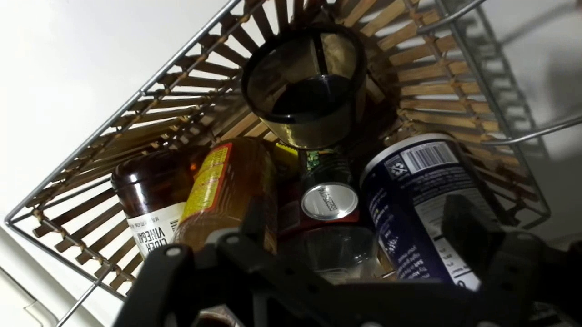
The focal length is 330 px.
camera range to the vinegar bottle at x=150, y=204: 28.0 cm
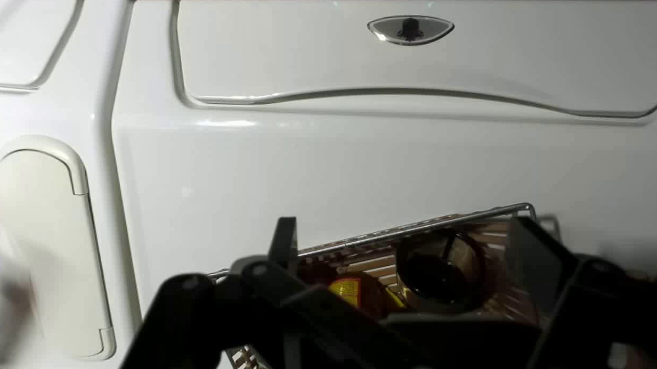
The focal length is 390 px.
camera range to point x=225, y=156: 46.6 cm
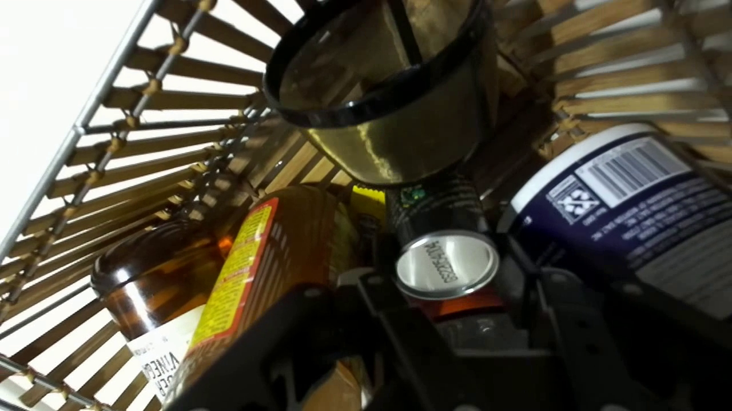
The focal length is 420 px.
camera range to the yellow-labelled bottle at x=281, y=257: 19.1 cm
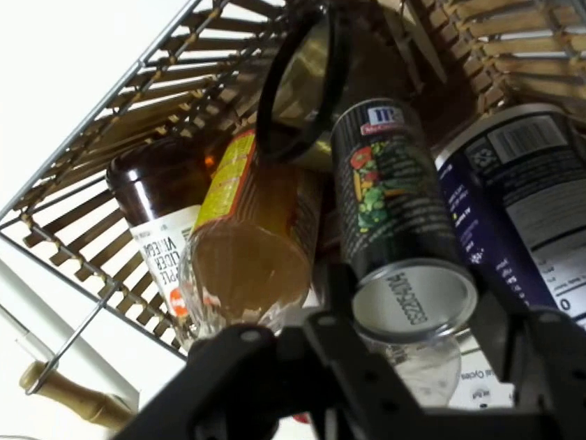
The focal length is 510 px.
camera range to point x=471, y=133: 27.8 cm
